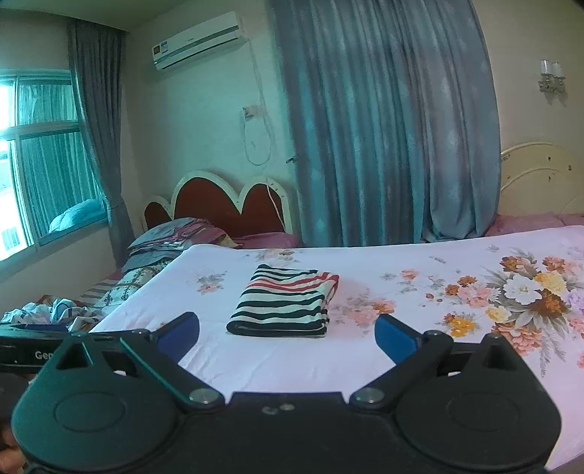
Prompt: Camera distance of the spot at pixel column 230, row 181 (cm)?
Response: 213.7 cm

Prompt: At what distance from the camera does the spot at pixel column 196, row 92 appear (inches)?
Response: 78.6 in

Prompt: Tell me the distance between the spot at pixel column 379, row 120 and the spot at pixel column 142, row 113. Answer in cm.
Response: 203.0 cm

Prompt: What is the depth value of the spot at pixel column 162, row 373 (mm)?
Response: 61 mm

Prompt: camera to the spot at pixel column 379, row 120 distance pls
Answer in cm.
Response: 167.4 cm

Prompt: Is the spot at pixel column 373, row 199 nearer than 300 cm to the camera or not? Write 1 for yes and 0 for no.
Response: 1

